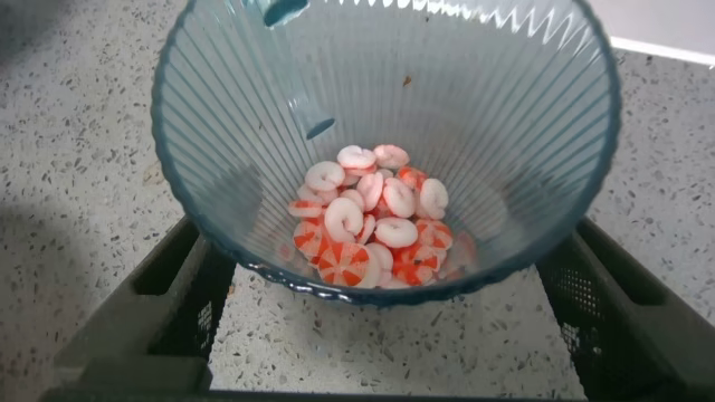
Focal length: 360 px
**Which has more distance from the camera: the point at (597, 259) or the point at (73, 322)?
(a) the point at (73, 322) (b) the point at (597, 259)**
a

**distance from camera to the point at (626, 247)?
(a) 1.6 inches (b) 2.5 inches (c) 6.2 inches (d) 3.9 inches**
c

**how far away is the point at (139, 198) from the camera in this shot
(a) 10.8 inches (b) 6.9 inches (c) 4.4 inches**
b

